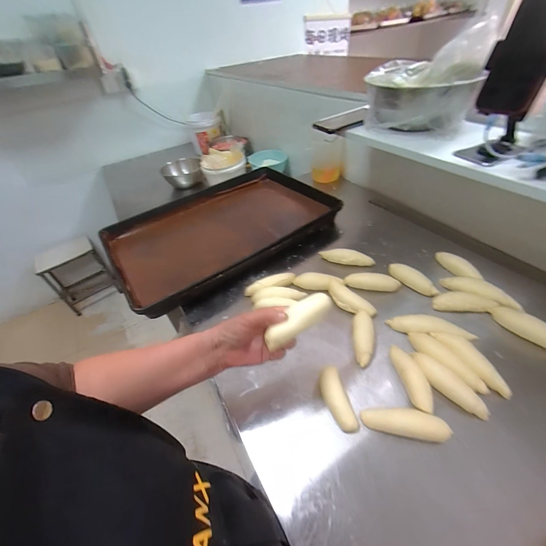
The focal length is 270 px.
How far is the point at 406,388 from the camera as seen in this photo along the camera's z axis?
421mm

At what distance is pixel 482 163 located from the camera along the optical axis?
1.432 ft

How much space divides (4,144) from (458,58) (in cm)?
186.6

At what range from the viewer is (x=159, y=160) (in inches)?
60.86

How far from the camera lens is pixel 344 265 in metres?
0.665

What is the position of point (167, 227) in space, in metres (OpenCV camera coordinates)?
(-0.335, -0.143, 0.852)

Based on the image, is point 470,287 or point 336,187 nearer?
point 470,287

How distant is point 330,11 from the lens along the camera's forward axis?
208.9 cm

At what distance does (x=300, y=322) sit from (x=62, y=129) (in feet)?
5.490

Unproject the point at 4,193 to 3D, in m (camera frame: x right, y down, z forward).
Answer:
(-1.441, -0.429, 1.439)

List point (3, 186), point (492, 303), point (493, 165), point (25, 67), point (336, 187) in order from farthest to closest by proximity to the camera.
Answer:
1. point (3, 186)
2. point (25, 67)
3. point (336, 187)
4. point (492, 303)
5. point (493, 165)

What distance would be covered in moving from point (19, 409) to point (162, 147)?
1855 millimetres

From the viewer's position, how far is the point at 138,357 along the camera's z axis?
342 millimetres

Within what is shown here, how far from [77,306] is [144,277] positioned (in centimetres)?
151.5

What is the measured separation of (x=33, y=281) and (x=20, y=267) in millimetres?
104

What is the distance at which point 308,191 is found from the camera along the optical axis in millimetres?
860

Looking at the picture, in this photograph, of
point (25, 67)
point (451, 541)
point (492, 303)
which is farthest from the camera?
point (25, 67)

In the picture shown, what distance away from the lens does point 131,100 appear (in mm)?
1454

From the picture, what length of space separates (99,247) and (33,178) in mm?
470

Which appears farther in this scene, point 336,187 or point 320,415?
point 336,187

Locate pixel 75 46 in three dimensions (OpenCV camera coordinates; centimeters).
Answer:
(-82.4, -94.5, 111.9)

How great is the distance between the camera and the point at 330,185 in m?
0.960

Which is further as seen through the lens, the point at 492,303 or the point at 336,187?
the point at 336,187
